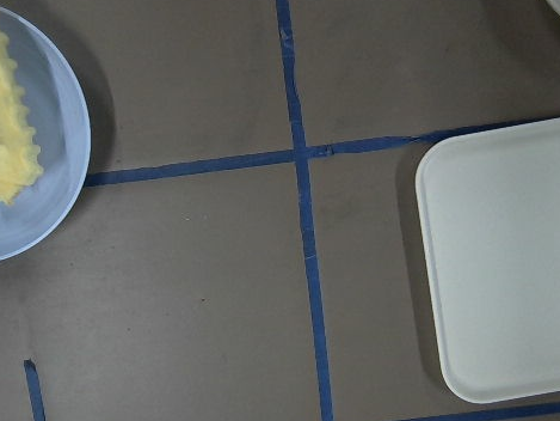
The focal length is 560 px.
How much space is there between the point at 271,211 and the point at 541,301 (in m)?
0.235

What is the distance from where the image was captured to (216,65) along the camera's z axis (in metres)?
0.442

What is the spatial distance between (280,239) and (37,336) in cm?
22.0

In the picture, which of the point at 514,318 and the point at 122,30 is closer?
the point at 122,30

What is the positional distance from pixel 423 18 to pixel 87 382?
0.402 metres

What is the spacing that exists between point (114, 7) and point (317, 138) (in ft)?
0.618

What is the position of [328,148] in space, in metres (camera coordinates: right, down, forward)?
(0.039, -0.049, 0.451)

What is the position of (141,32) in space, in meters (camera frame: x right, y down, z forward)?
(-0.109, -0.139, 0.438)

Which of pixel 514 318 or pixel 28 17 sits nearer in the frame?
pixel 28 17

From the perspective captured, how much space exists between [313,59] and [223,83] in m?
0.073

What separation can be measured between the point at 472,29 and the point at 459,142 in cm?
8.8

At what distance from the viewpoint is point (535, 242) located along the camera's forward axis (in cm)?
46.2

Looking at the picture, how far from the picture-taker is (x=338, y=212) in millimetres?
455

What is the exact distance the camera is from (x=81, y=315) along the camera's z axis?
45.4cm

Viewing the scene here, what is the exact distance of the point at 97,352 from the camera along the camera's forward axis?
0.456 meters

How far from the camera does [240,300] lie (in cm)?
45.8

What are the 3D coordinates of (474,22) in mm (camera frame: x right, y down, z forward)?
(151, -146, 448)

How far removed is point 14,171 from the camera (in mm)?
400

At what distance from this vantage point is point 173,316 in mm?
456

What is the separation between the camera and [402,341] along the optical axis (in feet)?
1.528
